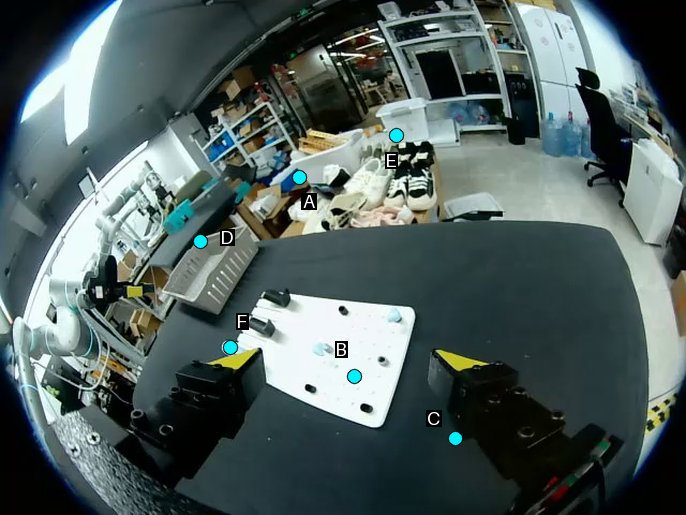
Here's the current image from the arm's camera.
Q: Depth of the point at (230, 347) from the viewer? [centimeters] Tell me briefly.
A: Relative to the camera, the point at (230, 347) sits at a depth of 30 cm.
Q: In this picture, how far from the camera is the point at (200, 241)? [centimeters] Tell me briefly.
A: Relative to the camera, the point at (200, 241) sits at a depth of 69 cm.
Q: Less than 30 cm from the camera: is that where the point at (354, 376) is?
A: Yes.
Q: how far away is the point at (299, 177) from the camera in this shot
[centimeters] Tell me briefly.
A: The range from the camera to the point at (299, 177) is 220 cm.
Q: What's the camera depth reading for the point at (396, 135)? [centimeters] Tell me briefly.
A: In this image, the depth of the point at (396, 135) is roughly 119 cm.
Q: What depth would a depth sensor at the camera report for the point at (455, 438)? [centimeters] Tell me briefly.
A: From the viewpoint of this photo, the point at (455, 438) is 16 cm away.
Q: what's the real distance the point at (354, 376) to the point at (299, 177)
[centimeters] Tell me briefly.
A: The point at (299, 177) lies at a distance from the point at (354, 376) of about 229 cm.
